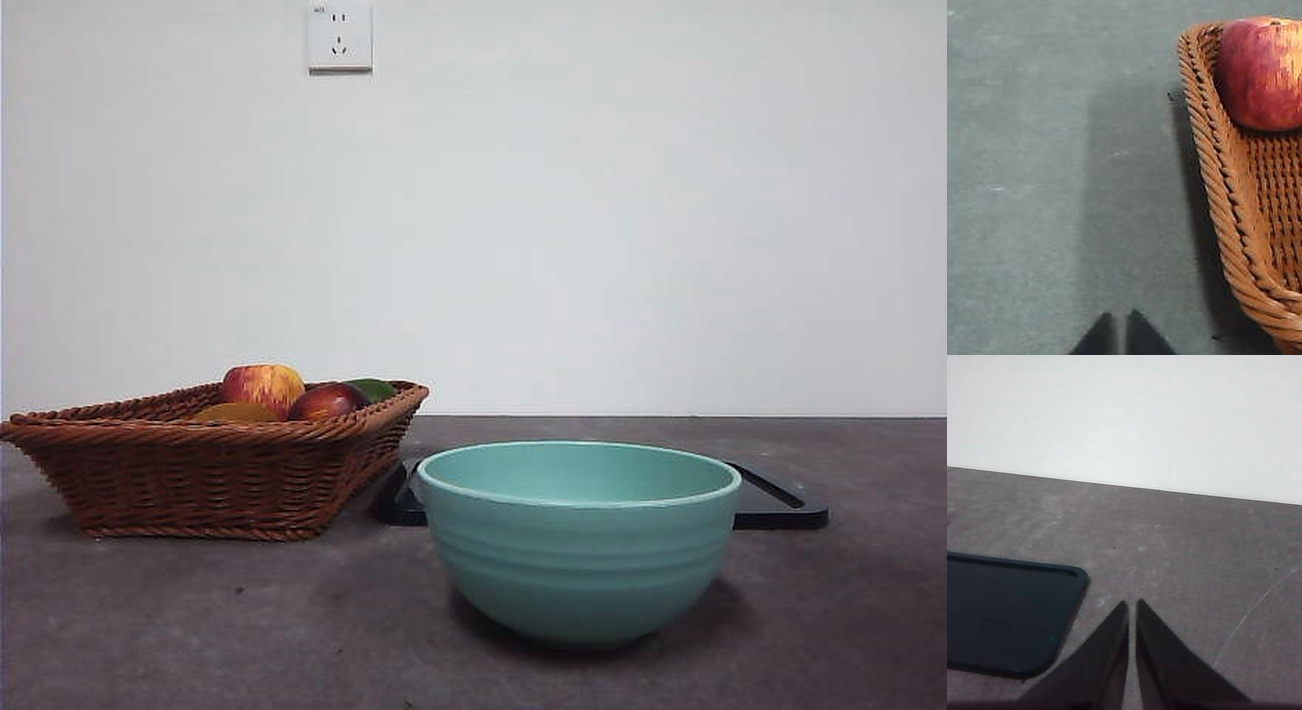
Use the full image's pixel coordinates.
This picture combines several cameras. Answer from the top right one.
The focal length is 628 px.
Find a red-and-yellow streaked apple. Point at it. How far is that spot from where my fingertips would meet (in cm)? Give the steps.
Where the fingertips would meet: pixel (1127, 331), depth ≈ 12.3 cm
Red-and-yellow streaked apple: pixel (1273, 72), depth ≈ 36.8 cm
Ahead = object depth − fingertip depth = 36.8 − 12.3 = 24.5 cm
Right of the fingertips ≈ 8.7 cm
Down from the fingertips ≈ -9.2 cm
Distance = √(ahead² + right² + down²) = √(24.5² + 8.7² + (-9.2)²) = 27.6 cm
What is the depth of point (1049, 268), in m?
0.314
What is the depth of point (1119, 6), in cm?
66.4
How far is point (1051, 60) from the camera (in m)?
0.539
